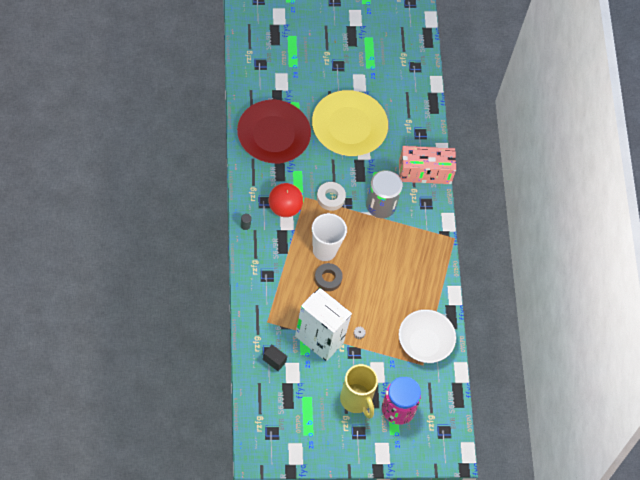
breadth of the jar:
0.07 m
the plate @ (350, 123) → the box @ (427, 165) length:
0.24 m
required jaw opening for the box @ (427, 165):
0.09 m
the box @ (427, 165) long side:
0.13 m
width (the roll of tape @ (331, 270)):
0.06 m
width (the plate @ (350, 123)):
0.18 m
